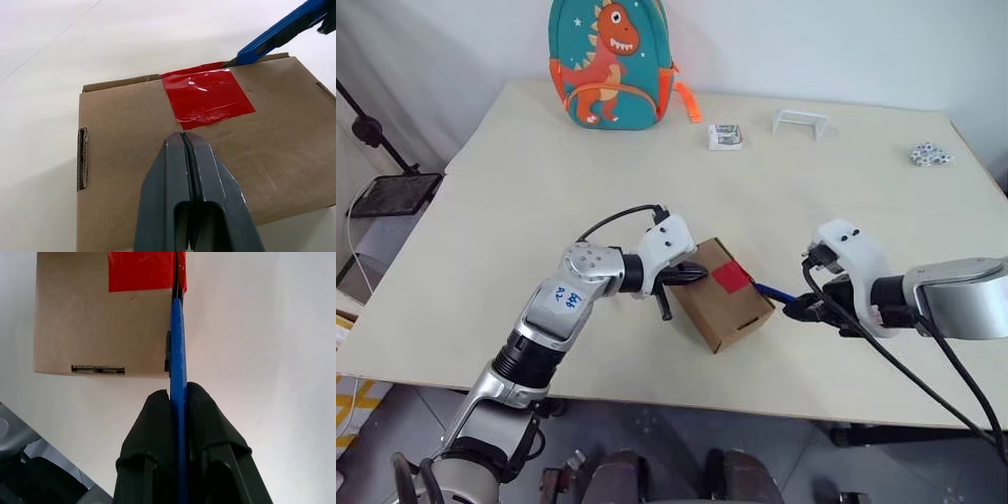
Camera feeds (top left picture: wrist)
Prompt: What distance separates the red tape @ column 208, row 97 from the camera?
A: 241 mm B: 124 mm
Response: B

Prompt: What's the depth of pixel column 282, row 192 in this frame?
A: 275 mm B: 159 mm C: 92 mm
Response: C

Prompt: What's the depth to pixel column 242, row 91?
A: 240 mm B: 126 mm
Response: B

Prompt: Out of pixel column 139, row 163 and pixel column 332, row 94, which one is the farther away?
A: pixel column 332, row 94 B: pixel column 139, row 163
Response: A

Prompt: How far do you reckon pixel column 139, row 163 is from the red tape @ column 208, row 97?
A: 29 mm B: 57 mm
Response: B

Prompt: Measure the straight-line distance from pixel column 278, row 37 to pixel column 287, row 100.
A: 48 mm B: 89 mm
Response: A

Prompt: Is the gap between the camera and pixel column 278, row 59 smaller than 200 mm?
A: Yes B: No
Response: A

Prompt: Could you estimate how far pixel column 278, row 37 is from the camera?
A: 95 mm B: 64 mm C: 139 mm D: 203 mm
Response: C

